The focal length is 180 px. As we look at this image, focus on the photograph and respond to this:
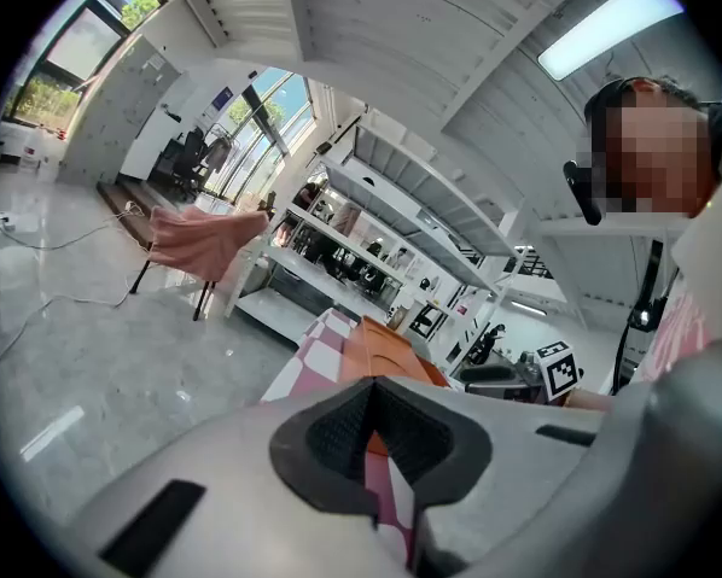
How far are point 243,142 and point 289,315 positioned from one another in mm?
5292

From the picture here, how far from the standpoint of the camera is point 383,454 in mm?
159

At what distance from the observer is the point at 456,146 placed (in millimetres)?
1657

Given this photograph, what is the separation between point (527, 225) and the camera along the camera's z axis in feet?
6.186

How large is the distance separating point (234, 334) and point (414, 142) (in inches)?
332.04

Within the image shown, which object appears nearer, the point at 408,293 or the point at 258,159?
the point at 408,293

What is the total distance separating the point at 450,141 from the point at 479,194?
6.099 metres

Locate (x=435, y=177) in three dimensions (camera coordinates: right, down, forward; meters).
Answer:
(0.591, -0.899, 1.270)

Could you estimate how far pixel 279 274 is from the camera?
1.906 metres

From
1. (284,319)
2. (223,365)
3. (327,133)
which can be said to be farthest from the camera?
(327,133)

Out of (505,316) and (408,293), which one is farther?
(505,316)

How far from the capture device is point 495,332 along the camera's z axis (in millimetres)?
4550

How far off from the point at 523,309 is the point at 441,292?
284.1cm

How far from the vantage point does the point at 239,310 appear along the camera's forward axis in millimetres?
1539

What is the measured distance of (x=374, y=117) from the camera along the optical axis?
559.6 centimetres

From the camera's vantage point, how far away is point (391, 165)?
59.43 inches

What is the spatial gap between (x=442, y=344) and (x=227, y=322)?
7.195 feet

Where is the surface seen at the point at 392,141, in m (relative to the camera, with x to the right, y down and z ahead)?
(0.237, -1.145, 1.174)

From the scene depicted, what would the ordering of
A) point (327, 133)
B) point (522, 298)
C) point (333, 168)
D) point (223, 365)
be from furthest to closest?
point (327, 133) > point (522, 298) > point (333, 168) > point (223, 365)

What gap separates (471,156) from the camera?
5.511 feet

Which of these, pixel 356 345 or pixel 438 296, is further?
pixel 438 296

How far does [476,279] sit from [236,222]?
80.76 inches

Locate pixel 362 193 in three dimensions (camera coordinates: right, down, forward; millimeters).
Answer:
(11, -818, 1459)
